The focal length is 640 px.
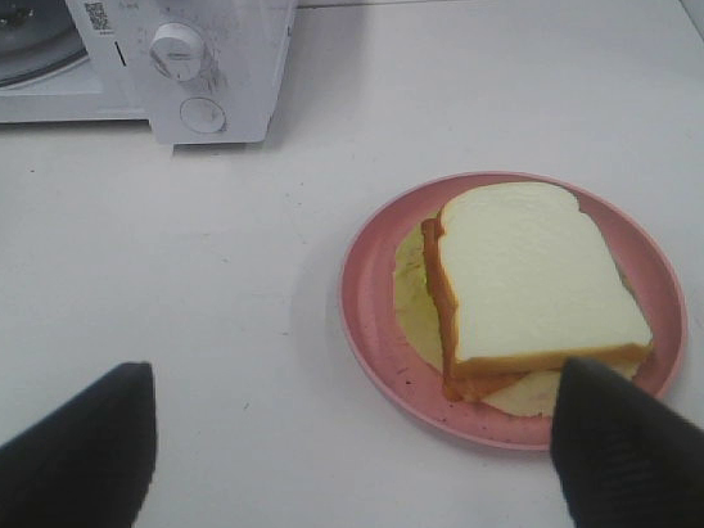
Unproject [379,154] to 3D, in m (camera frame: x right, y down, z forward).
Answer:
(0.023, -0.091, 0.531)

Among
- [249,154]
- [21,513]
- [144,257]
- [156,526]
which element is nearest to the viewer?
[21,513]

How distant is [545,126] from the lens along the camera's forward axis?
1.770ft

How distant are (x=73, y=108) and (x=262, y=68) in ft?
0.563

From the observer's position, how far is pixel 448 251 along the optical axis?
39.5cm

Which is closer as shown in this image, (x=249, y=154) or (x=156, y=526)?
(x=156, y=526)

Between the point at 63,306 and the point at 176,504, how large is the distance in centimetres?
17.5

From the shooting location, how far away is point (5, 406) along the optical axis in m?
0.411

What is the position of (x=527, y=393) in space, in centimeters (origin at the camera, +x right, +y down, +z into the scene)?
(9.9, 7.3, 36.7)

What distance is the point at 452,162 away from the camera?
0.519m

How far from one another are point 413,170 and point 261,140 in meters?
0.128

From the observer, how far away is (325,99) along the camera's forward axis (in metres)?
0.585

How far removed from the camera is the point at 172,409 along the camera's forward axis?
400 millimetres

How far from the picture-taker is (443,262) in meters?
0.390

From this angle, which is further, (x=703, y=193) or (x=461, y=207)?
(x=703, y=193)

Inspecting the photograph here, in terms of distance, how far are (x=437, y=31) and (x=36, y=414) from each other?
493 millimetres

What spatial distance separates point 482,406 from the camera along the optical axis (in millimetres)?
377

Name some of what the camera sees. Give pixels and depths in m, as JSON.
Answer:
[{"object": "sandwich", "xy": [535, 284], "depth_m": 0.374}, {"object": "pink plate", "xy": [374, 305], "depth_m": 0.429}]
